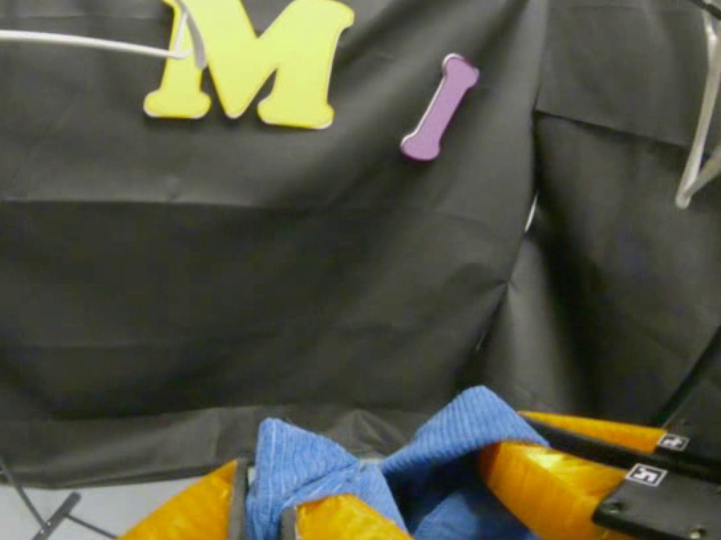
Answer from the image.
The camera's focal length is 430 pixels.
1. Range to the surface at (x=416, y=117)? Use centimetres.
About 77.9 centimetres from the camera.
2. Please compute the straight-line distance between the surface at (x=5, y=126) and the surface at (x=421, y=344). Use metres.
The distance is about 1.046 metres.
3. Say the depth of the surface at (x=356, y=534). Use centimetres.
Estimated at 9.2 centimetres.
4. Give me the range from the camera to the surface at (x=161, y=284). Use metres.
It's 0.673 metres away.
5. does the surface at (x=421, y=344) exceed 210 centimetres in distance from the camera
Nope
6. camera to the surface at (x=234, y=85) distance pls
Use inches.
Around 22.7 inches.
